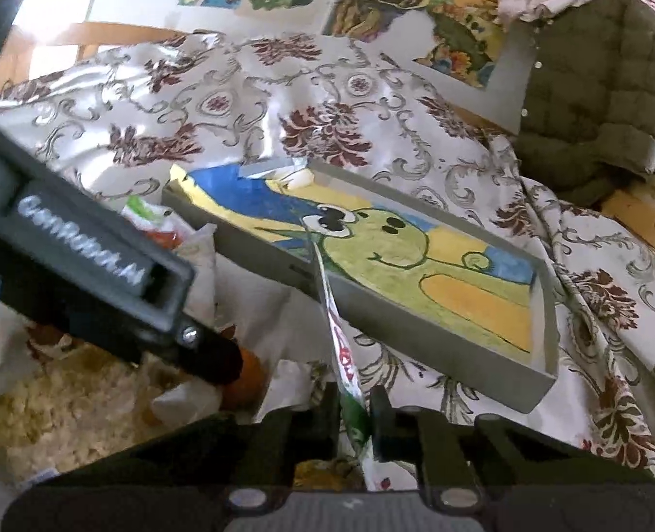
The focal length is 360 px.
From the lens, pixel (616, 145) is about nineteen inches away.
From the lens, pixel (335, 146) is about twenty-two inches away.
Depth-wise, of pixel (266, 377) and pixel (326, 103), the nearer is pixel (266, 377).
Pixel (616, 145) lies at a distance from pixel (600, 143) of about two inches.
The estimated depth of pixel (600, 143) from the camera is twenty inches.
